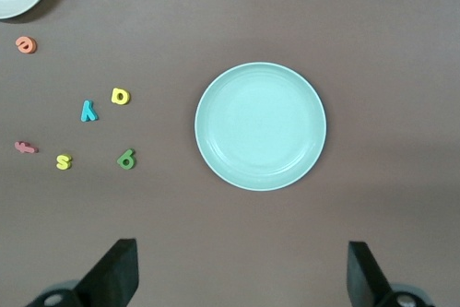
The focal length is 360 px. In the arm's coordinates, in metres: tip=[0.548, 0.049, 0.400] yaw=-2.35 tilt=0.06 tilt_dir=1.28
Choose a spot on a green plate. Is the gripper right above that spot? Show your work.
Green plate: pixel (260, 126)
Where the gripper would land: (273, 120)
Gap right in the image ≈ -0.021 m
Gap up in the image ≈ -0.009 m
Image right, in the arm's axes = (cos(yaw), sin(yaw)) = (cos(-2.35), sin(-2.35)) = (-0.703, -0.711)
Image up, in the arm's axes = (-sin(yaw), cos(yaw)) = (0.711, -0.703)
Move = gap right × image right + gap up × image up = -0.021 × (-0.703, -0.711) + (-0.009) × (0.711, -0.703) = (0.008, 0.021) m
New position = tip + move = (0.548, 0.049) + (0.008, 0.021) = (0.556, 0.070) m
Length of the move = √(0.008² + 0.021²) = 0.022 m
Lined up (within 0.02 m)? 0.022 ≥ 0.02, so no
